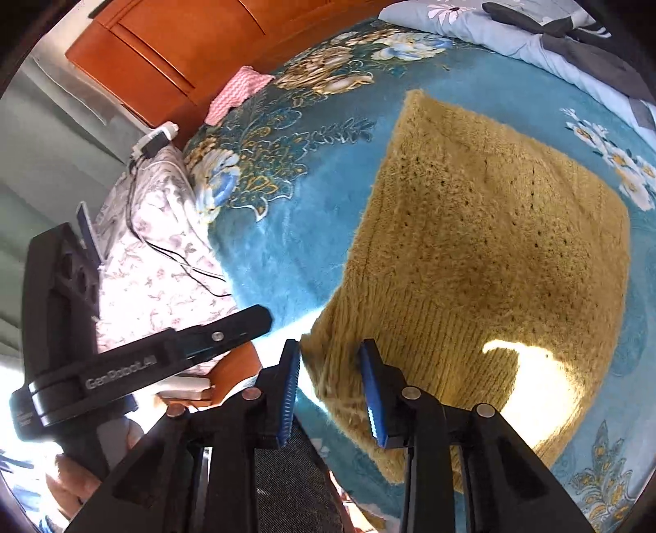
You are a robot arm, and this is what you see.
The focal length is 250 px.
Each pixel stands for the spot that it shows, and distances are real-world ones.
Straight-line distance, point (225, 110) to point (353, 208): 21 inches.
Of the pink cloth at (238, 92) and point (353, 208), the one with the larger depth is the pink cloth at (238, 92).
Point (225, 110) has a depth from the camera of 19 inches.
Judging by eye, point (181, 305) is 21 inches from the camera.
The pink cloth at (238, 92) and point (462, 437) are 29 inches apart.
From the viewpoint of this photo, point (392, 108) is 11 inches away.
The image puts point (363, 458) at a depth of 6 inches.
